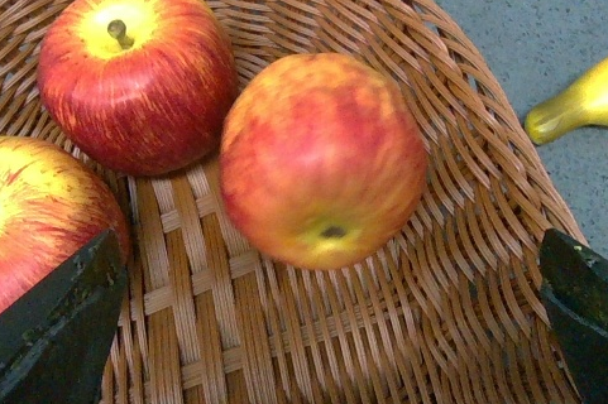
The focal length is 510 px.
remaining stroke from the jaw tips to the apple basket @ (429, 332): 42 mm
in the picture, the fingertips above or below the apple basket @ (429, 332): above
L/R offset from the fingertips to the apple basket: 46 mm right
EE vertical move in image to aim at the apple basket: down
